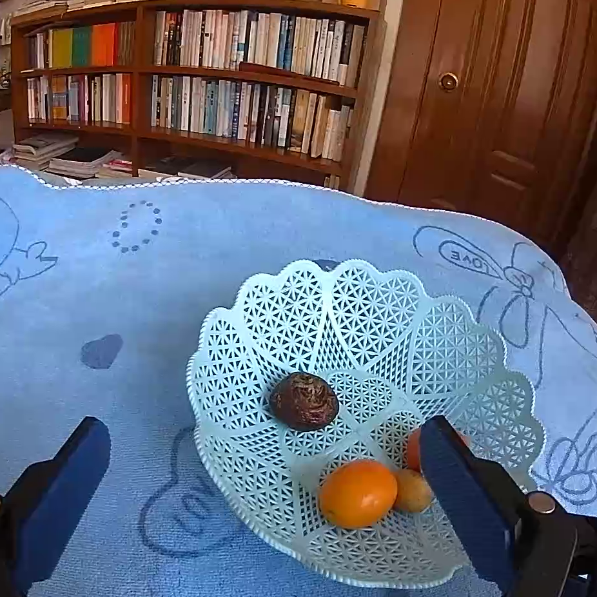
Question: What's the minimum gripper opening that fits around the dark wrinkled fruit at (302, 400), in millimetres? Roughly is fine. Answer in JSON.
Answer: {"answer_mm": 39}

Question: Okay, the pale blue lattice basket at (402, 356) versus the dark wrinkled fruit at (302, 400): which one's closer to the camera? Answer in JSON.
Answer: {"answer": "dark wrinkled fruit"}

